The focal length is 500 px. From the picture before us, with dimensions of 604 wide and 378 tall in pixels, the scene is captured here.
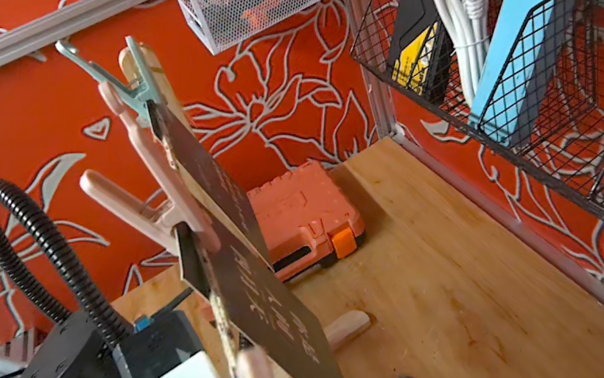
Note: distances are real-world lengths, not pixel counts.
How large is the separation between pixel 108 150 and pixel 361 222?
0.42 meters

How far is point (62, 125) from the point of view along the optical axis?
77.6cm

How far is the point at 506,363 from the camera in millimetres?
600

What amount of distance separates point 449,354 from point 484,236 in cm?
18.9

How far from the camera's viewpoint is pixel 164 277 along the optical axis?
89.9cm

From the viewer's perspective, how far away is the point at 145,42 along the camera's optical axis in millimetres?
764

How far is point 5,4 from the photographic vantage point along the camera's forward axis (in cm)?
66.8

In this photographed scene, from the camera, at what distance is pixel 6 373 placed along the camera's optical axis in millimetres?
392

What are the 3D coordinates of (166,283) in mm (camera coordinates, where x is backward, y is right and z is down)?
(-891, -230, 145)

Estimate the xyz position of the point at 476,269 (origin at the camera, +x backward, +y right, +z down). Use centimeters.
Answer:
(-70.3, 24.9, 10.2)

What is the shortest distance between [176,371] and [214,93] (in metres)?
0.68

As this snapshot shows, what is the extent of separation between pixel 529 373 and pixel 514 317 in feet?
0.22

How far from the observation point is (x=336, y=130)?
3.265ft

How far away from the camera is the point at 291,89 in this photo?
2.985ft

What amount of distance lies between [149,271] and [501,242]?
2.061ft

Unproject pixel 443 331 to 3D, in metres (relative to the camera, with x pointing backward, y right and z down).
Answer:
(-0.655, 0.184, 0.167)

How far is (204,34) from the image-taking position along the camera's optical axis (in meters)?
0.66
